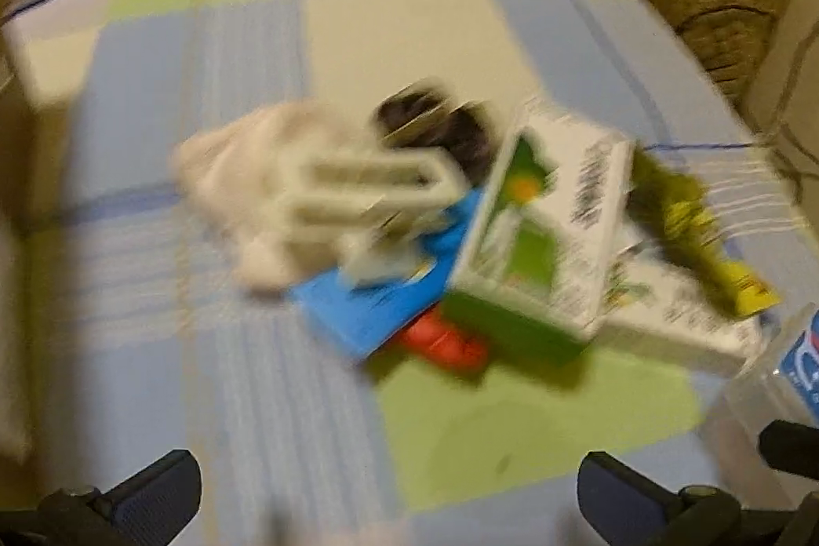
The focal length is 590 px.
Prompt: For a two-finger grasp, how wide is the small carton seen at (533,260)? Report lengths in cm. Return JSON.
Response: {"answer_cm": 5.5}

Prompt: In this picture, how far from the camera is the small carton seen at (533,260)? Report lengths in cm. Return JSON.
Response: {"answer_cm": 21.0}

